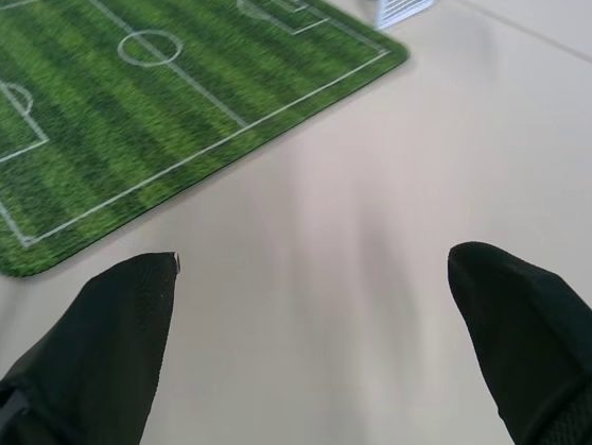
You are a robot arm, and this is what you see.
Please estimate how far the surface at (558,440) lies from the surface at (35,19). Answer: 318 millimeters.
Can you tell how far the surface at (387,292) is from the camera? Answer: 151 millimeters.
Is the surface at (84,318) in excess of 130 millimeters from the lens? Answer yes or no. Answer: No.
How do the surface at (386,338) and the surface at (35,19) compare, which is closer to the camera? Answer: The surface at (386,338).
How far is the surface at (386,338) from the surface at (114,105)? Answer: 170 millimeters.
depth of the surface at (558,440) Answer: 63 millimeters.
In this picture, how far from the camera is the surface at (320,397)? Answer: 127 millimeters.
